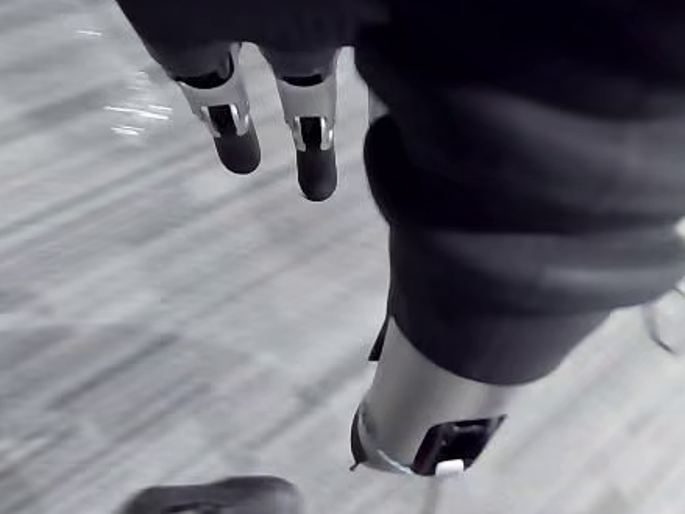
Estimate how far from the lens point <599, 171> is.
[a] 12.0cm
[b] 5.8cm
b
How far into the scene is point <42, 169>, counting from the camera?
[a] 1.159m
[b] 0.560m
b
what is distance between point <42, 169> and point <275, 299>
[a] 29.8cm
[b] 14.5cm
a
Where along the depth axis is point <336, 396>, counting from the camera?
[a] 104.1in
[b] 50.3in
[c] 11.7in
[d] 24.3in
d
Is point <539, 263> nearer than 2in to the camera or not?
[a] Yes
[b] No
b
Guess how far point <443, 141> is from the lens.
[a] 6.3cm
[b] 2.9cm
a
